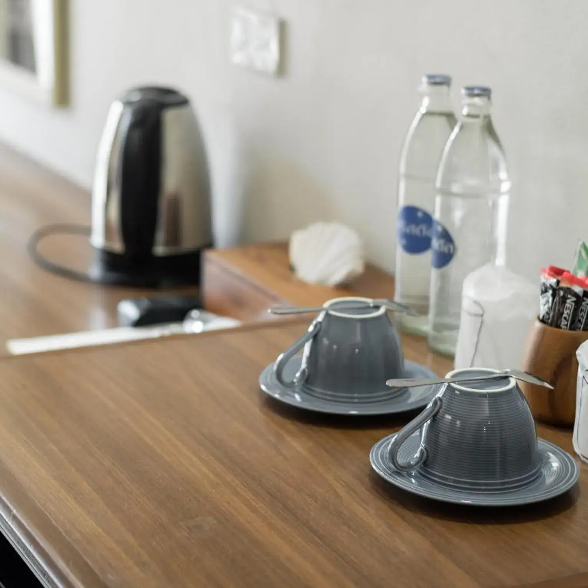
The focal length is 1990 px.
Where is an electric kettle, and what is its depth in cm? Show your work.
Pixel: (149, 192)
Opposite edges: (147, 285), (154, 86)
Apparent size = √((154 − 147)² + (285 − 86)²) = 199 px
Real size ≈ 22.2 cm
Depth = focal length × real size / apparent size = 1990 × 22.2 / 199 = 222.0 cm
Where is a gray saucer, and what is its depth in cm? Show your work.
Pixel: (432, 489)
Opposite edges: (373, 469), (575, 483)
Apparent size = √((575 − 373)² + (483 − 469)²) = 202 px
Real size ≈ 14.4 cm
Depth = focal length × real size / apparent size = 1990 × 14.4 / 202 = 141.9 cm
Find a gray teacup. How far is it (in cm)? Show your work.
Pixel: (474, 437)
Opposite edges: (392, 441), (535, 433)
Apparent size = √((535 − 392)² + (441 − 433)²) = 143 px
Real size ≈ 10.1 cm
Depth = focal length × real size / apparent size = 1990 × 10.1 / 143 = 140.6 cm
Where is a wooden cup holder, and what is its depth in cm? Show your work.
Pixel: (553, 370)
Opposite edges: (552, 422), (554, 328)
Apparent size = √((554 − 552)² + (422 − 328)²) = 94 px
Real size ≈ 7.2 cm
Depth = focal length × real size / apparent size = 1990 × 7.2 / 94 = 152.4 cm
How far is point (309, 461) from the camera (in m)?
1.468
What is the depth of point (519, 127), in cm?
177.2
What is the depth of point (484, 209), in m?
1.709
